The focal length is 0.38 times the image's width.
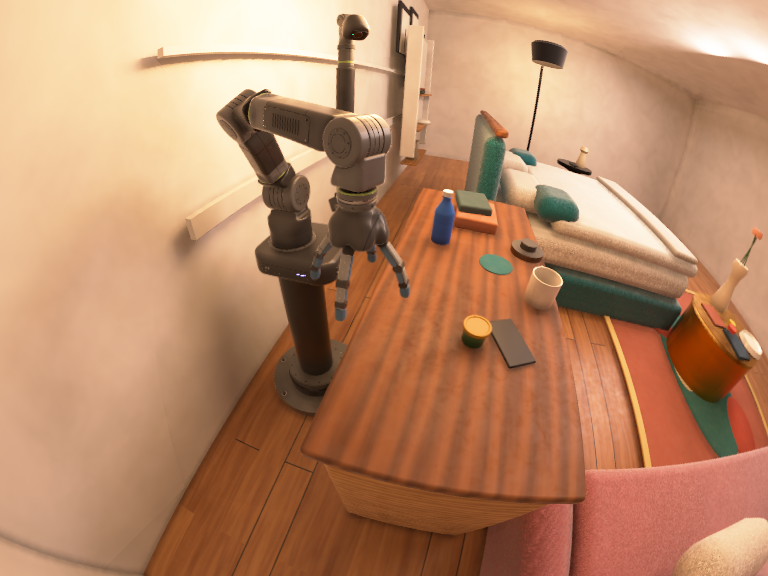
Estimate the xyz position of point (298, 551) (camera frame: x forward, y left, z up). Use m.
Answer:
(0.802, 0.339, -1.044)

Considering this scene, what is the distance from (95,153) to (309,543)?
58.42 inches

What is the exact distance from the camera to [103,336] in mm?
566

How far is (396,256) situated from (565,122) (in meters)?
5.925

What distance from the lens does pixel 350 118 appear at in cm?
33.2

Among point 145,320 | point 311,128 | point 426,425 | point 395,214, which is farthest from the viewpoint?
point 395,214

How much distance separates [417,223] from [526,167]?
2.221m

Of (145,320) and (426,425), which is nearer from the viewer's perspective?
(426,425)

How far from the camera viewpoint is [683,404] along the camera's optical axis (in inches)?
47.62

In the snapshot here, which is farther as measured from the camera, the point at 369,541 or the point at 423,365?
the point at 369,541

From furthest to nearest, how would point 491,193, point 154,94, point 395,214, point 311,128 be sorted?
point 395,214 > point 491,193 > point 154,94 > point 311,128

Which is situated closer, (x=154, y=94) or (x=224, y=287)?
(x=154, y=94)

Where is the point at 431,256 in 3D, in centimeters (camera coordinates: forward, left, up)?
(89.3, -14.6, 9.7)

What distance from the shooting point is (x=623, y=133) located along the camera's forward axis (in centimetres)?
385.6

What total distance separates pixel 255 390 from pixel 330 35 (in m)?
2.110

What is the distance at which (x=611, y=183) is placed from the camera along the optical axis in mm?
2761

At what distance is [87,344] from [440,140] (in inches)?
233.11

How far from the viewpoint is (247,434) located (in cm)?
119.5

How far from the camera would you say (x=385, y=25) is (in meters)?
2.049

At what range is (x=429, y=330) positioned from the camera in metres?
0.653

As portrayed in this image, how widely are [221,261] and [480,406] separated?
3.519 ft

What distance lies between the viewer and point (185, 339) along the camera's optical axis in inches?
36.63

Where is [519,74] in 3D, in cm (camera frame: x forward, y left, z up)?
(396.3, -245.7, 387.1)
